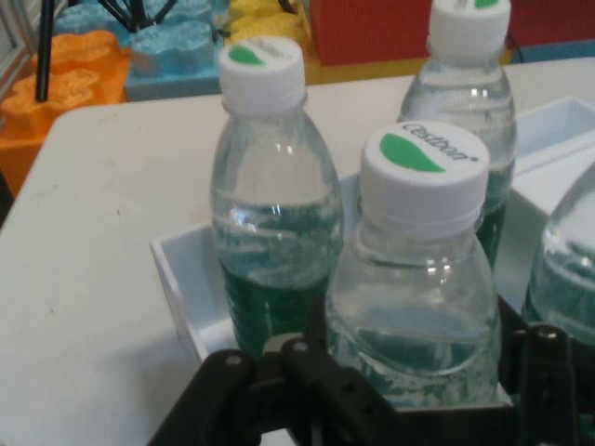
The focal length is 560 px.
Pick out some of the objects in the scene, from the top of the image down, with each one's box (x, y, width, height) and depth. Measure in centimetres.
- red block: [311, 0, 120, 66], 81.6 cm
- red block: [509, 0, 86, 46], 82.8 cm
- blue plastic block: [54, 1, 75, 45], 95.8 cm
- yellow plastic block: [230, 12, 81, 42], 88.4 cm
- blue plastic block: [125, 21, 94, 80], 84.2 cm
- orange plastic block: [0, 31, 130, 165], 83.3 cm
- blue plastic block: [512, 40, 83, 23], 86.4 cm
- yellow plastic block: [306, 50, 206, 35], 85.4 cm
- white plastic tray: [151, 98, 444, 268], 34.2 cm

